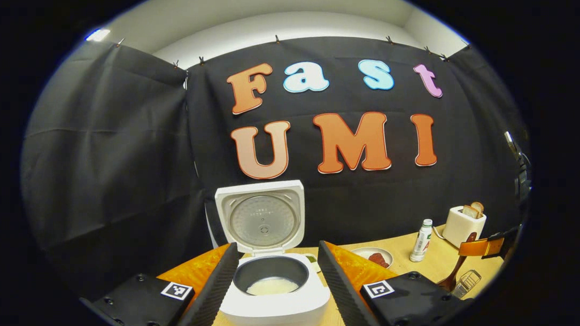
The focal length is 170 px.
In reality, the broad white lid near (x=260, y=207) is 23.6 cm wide.
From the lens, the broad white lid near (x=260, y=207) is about 45.2 cm away.
